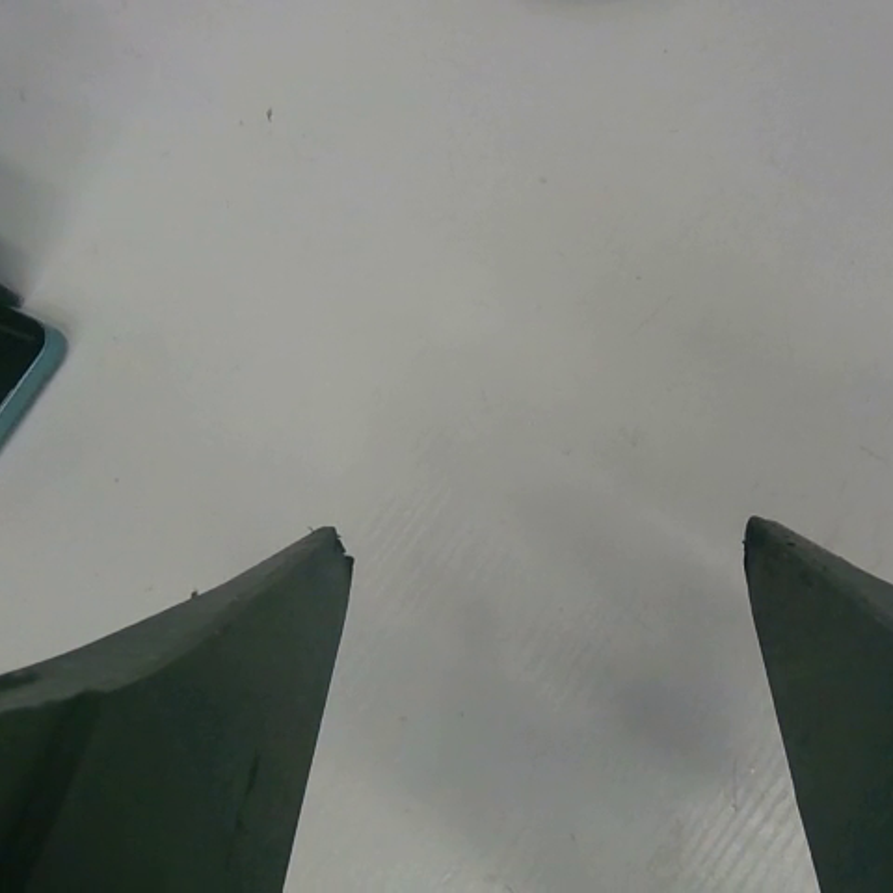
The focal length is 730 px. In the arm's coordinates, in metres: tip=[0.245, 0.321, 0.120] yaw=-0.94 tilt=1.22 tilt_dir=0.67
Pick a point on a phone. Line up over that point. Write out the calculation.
Phone: pixel (6, 354)
Spot straight below the gripper: (583, 609)
Gap right in the picture ≈ -0.232 m
Gap up in the picture ≈ 0.103 m
Picture right, in the arm's axes = (cos(yaw), sin(yaw)) = (cos(-0.94), sin(-0.94)) = (0.590, -0.808)
Picture up, in the arm's axes = (-sin(yaw), cos(yaw)) = (0.808, 0.590)
Move = gap right × picture right + gap up × picture up = -0.232 × (0.590, -0.808) + 0.103 × (0.808, 0.590) = (-0.054, 0.248) m
Target = tip + move = (0.245, 0.321) + (-0.054, 0.248) = (0.191, 0.569) m
Length of the move = √((-0.054)² + 0.248²) = 0.254 m
Lined up already (within 0.02 m)? 0.254 ≥ 0.02, so no
